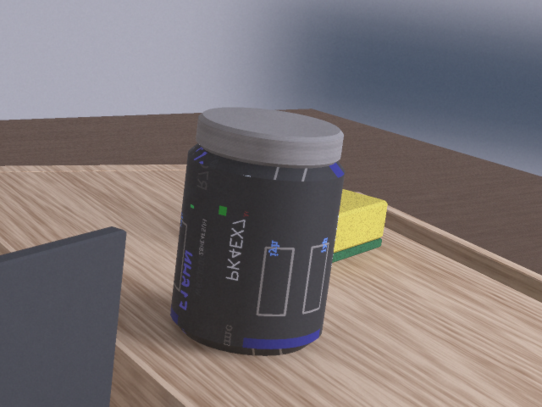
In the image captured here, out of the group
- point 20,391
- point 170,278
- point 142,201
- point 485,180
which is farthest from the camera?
point 485,180

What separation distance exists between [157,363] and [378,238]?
276mm

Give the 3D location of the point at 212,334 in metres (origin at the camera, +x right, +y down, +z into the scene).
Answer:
(-0.028, 0.063, 0.582)

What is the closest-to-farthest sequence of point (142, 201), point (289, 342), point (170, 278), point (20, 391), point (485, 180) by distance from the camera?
1. point (20, 391)
2. point (289, 342)
3. point (170, 278)
4. point (142, 201)
5. point (485, 180)

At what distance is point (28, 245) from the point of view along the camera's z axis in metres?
0.714

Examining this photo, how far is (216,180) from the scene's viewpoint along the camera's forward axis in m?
0.568

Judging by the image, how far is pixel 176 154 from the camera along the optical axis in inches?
214.82

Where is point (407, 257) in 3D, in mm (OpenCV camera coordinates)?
(89, 35, 792)

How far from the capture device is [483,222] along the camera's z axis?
4936 millimetres

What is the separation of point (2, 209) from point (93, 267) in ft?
1.059

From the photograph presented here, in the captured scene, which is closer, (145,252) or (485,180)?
(145,252)

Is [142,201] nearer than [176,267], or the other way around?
[176,267]

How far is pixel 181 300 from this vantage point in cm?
59.4

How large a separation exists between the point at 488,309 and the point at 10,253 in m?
0.346

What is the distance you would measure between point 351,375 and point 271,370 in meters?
0.039

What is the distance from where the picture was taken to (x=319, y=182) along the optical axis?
57.0 centimetres

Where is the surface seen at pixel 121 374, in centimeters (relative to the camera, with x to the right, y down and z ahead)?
(-7.1, 8.1, 57.5)

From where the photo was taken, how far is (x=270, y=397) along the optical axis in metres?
0.542

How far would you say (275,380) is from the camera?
56.1cm

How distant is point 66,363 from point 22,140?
16.363 feet

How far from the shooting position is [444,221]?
4868 millimetres

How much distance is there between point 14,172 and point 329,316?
1.057 feet

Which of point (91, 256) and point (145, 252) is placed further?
point (145, 252)
